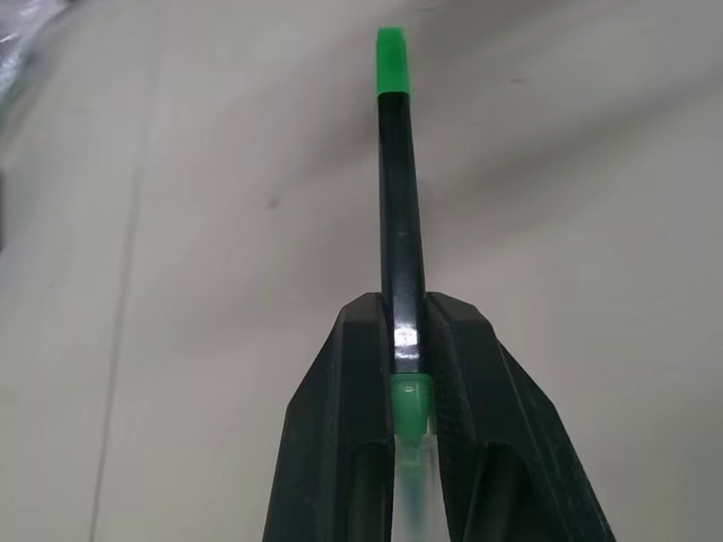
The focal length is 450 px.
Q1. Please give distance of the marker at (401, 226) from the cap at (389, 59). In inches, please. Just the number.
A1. 2.1

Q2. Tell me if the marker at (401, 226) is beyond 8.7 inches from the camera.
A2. No.

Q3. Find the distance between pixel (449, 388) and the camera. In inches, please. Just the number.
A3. 2.8

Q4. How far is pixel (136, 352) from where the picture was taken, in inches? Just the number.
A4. 8.9

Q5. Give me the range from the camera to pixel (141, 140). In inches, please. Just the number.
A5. 12.4

